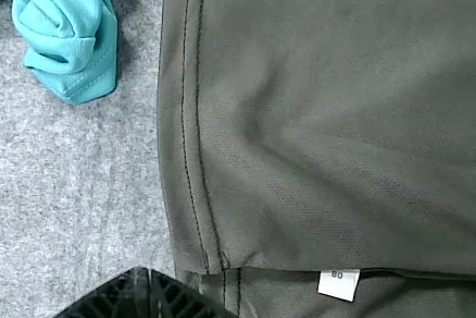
The actual distance between the white tag @ (x=338, y=284) and the crumpled teal shirt @ (x=55, y=20) is close to 160 millimeters.
For the white tag, the width is 15 millimeters.
The crumpled teal shirt is at a depth of 199 millimeters.
